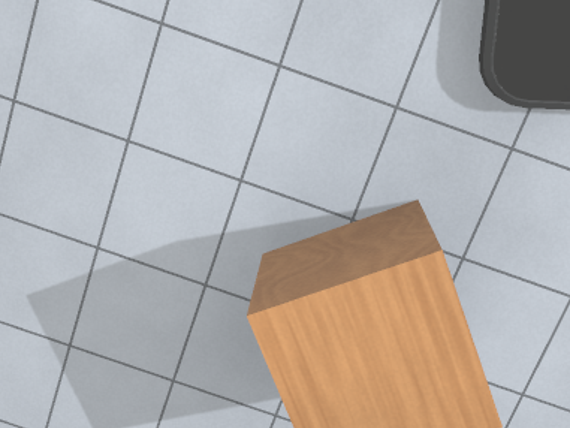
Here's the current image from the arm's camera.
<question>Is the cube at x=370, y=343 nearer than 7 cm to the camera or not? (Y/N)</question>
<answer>N</answer>
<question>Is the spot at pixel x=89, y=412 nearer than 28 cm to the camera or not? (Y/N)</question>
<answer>Y</answer>
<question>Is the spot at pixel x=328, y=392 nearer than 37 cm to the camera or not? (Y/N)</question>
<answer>Y</answer>
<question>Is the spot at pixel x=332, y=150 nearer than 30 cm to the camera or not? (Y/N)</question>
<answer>Y</answer>
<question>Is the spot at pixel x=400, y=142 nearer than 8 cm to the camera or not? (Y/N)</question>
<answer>N</answer>
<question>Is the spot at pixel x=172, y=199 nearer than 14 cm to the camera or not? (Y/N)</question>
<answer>N</answer>
